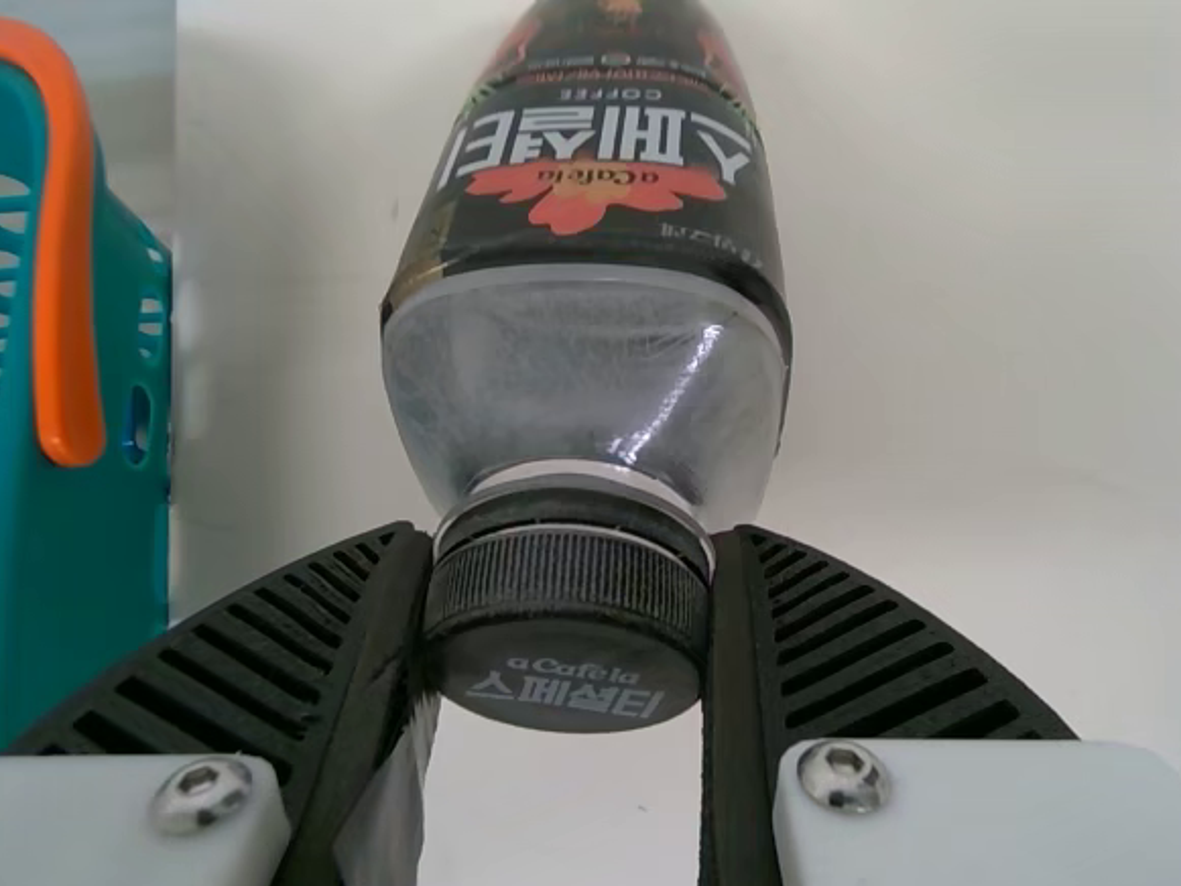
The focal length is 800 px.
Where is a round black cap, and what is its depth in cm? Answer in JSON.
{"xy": [560, 628], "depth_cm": 9.8}
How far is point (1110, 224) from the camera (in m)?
0.221
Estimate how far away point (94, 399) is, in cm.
16.6
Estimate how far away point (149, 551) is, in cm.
20.4
